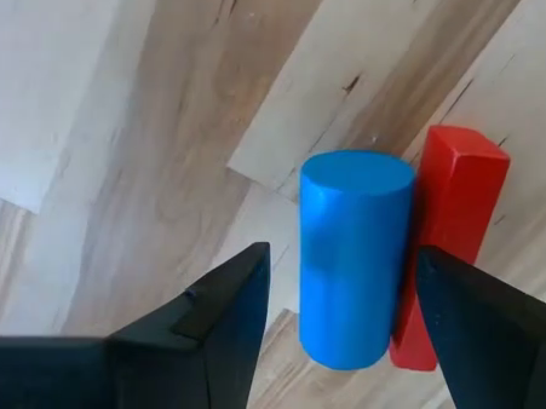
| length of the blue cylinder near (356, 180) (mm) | 65 |
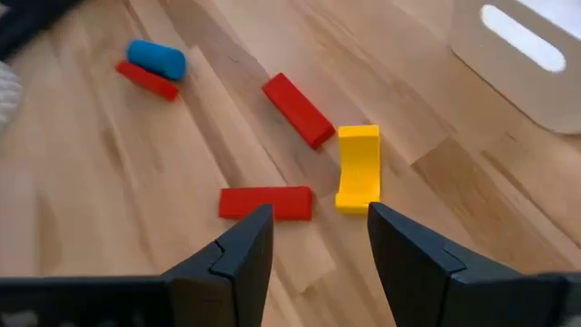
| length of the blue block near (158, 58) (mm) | 68 |
